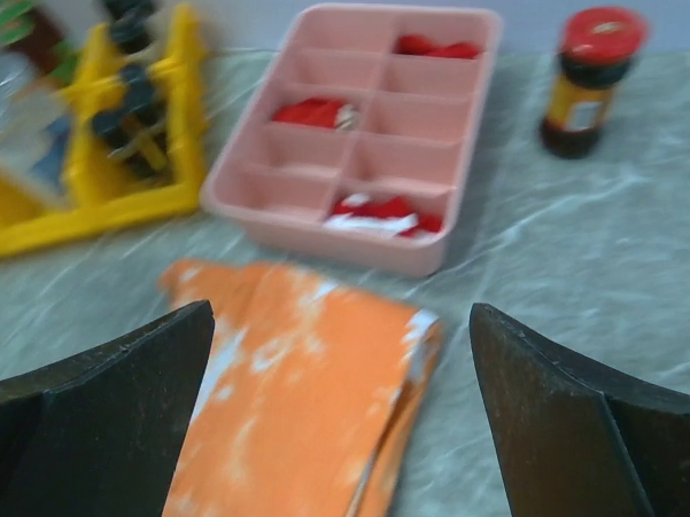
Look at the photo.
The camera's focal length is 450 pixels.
Q: Is the surface at x=164, y=378 nearer the camera than the surface at x=206, y=482, or is it the reverse?
A: The surface at x=164, y=378.
Q: Is the surface at x=13, y=306 nearer the camera than the surface at x=300, y=469, or is it the reverse?
A: The surface at x=300, y=469.
Q: Is the surface at x=279, y=331 nearer the camera than the surface at x=398, y=61, or is it the reverse?
A: The surface at x=279, y=331.
Q: I want to know how far the surface at x=164, y=378 is from the surface at x=13, y=306.
A: It's about 52.2 cm.
Q: Depth reading at the surface at x=246, y=512?
A: Maybe 34.1 cm.
Q: How far are the surface at x=206, y=482 and the surface at x=398, y=61 from each other?
A: I'd say 45.7 cm.
